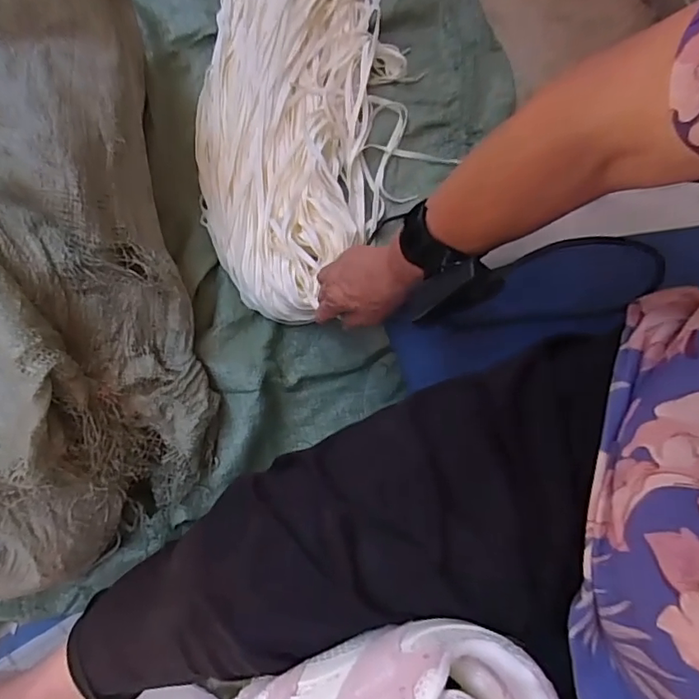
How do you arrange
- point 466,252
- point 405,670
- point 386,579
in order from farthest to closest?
point 466,252
point 386,579
point 405,670

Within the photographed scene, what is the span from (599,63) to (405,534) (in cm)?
28.1

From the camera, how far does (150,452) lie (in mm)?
550

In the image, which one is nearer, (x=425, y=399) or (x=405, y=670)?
(x=405, y=670)

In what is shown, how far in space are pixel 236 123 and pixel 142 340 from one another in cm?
33.3

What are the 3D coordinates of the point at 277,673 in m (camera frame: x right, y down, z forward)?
(-0.049, 0.206, 0.341)

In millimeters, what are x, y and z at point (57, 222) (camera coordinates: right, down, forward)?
(-280, -121, 472)

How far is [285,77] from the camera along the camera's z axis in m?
0.699

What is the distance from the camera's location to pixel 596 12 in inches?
35.20

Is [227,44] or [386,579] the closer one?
[386,579]

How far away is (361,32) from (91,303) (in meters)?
0.545

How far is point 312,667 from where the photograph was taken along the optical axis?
1.084 ft

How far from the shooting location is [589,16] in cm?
89.4

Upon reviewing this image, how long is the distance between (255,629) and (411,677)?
0.325 feet

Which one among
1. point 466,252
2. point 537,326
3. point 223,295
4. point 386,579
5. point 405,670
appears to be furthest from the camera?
point 223,295

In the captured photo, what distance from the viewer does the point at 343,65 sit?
732 millimetres

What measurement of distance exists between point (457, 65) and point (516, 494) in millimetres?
685

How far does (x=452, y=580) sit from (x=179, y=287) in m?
0.390

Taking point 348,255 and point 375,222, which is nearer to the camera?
point 348,255

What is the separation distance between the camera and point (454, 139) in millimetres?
775

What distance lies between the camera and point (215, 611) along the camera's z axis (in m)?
0.332

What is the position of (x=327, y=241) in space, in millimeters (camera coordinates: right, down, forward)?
(-32, -128, 642)

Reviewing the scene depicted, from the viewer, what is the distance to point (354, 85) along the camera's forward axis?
0.742 meters
